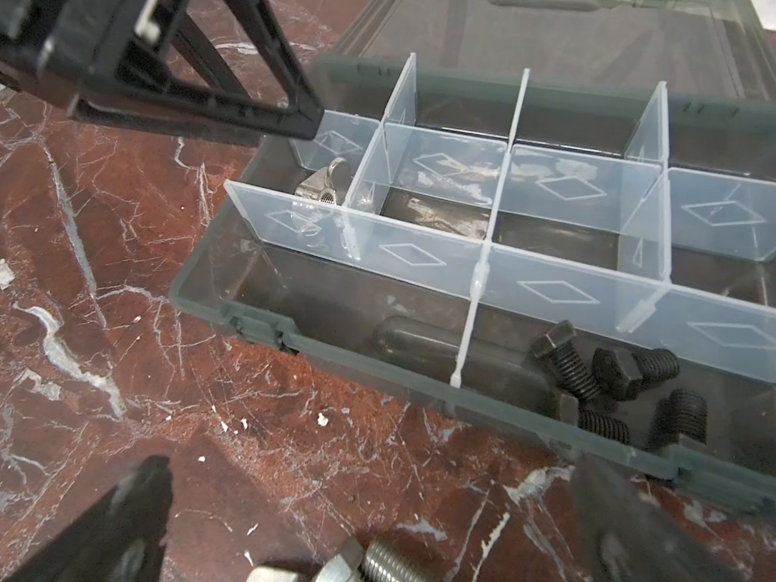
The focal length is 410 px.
### Find the distance between the silver bolt at (396,574) and the camera.
0.163 m

### Side of the silver bolt at (396,574) with respect to the end effector: left or right?
right

### Find the gripper-frame vertical offset from the pointing axis to the silver bolt at (396,574).
0.097 m down

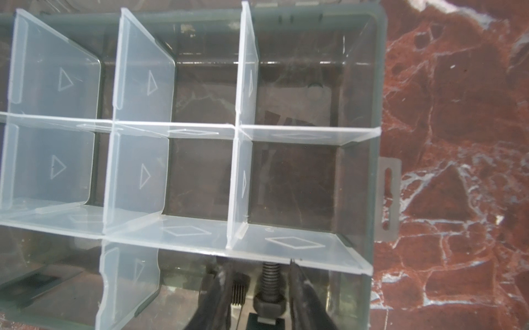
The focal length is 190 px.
### Find the distance between the black bolt at (268,285) and the camera.
0.136 m

### Find the gripper-frame vertical offset from the pointing axis to the black bolt at (268,285).
0.047 m down

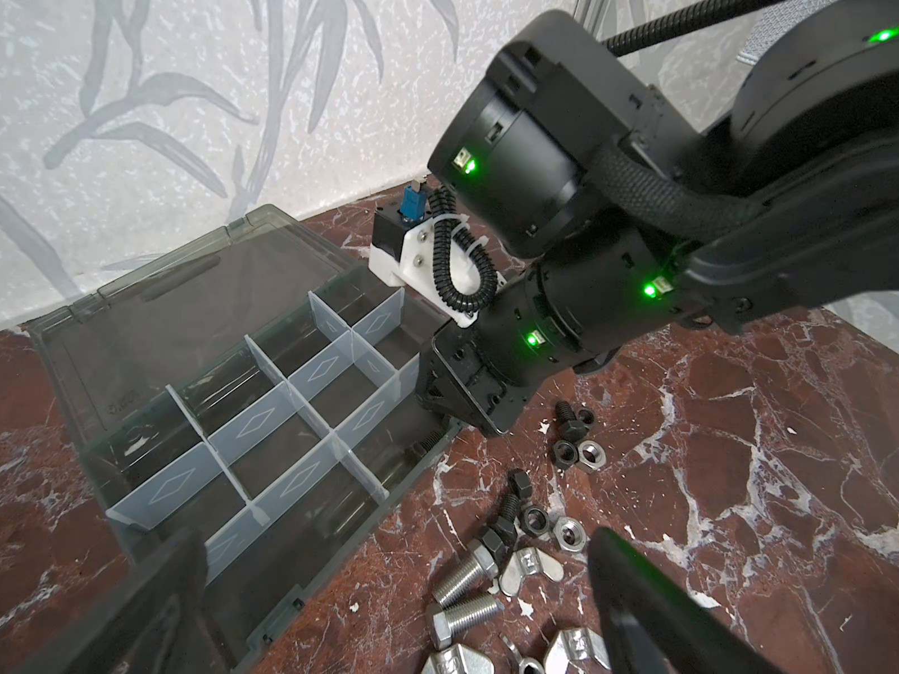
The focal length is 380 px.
### Find the distance between the dark grey plastic organizer case at (341,555) and the camera.
0.254 m

### Find the gripper-frame vertical offset from the pointing axis to the dark grey plastic organizer case at (341,555).
0.149 m down

